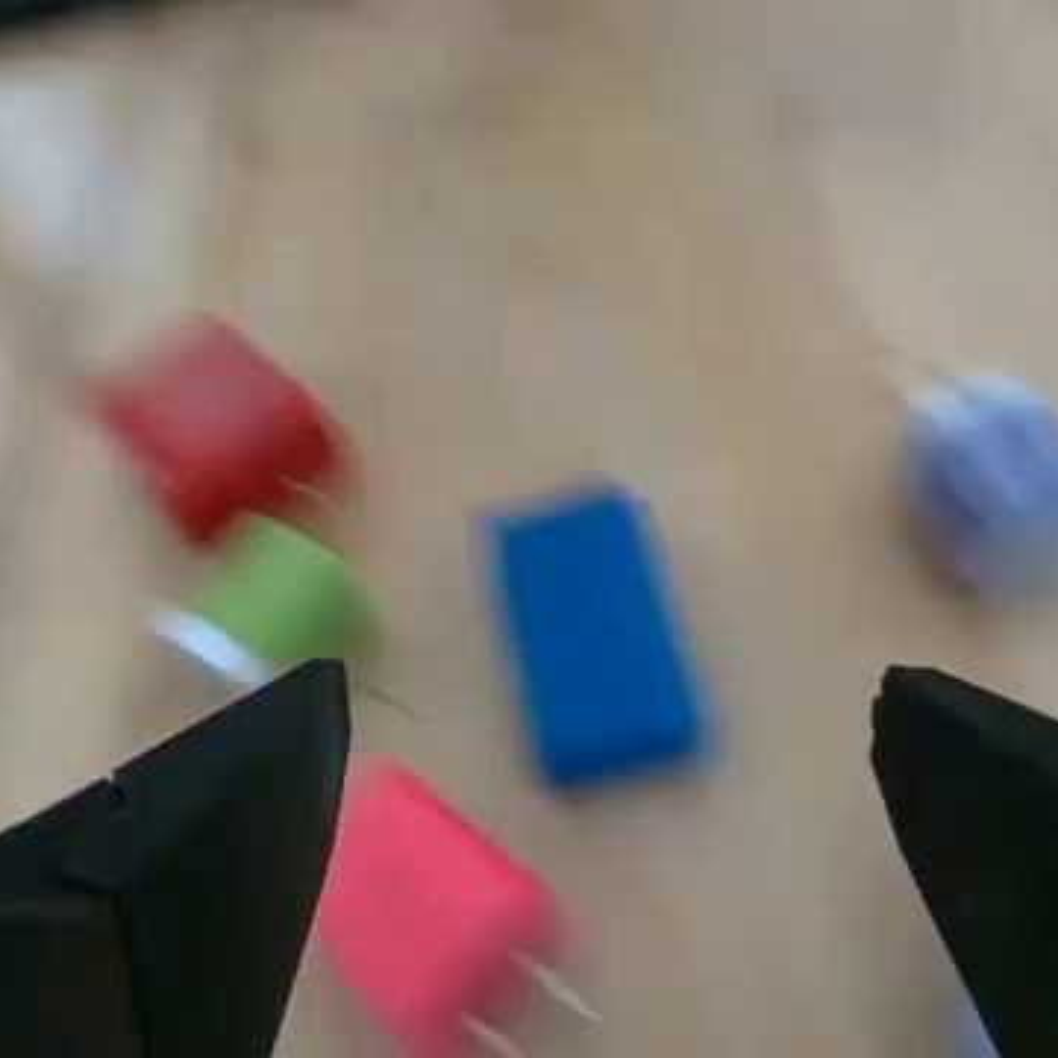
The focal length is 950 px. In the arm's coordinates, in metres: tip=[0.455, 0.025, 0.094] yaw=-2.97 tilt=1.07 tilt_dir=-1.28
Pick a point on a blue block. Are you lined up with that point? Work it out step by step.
Blue block: at (609, 695)
Going straight down, the gripper lands at: (671, 924)
Offset right in the image: about -0.006 m
Offset up in the image: about 0.039 m
Image right, in the arm's axes = (cos(yaw), sin(yaw)) = (cos(-2.97), sin(-2.97)) = (-0.985, -0.171)
Image up, in the arm's axes = (-sin(yaw), cos(yaw)) = (0.171, -0.985)
Move = offset right * image right + offset up * image up = -0.006 * (-0.985, -0.171) + 0.039 * (0.171, -0.985) = (0.013, -0.037) m
Goal = tip + move = (0.455, 0.025) + (0.013, -0.037) = (0.468, -0.012) m
Distance to move = sqrt(0.013^2 + (-0.037)^2) = 0.039 m
Lined up (within 0.02 m)? 0.039 >= 0.02, so no
